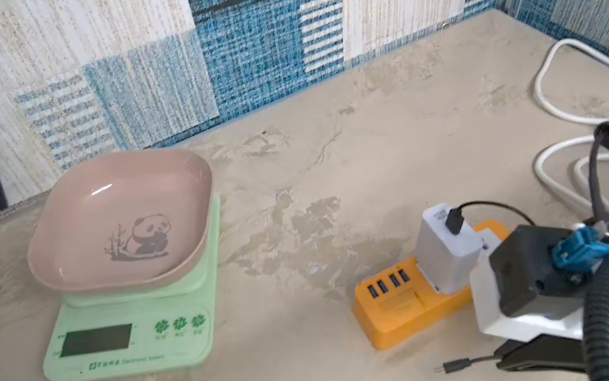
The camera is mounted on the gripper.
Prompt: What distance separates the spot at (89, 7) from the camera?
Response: Roughly 459 millimetres.

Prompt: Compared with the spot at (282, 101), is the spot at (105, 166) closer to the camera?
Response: Yes.

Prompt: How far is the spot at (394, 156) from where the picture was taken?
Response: Roughly 492 millimetres.

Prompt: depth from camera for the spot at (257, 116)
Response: Roughly 563 millimetres.

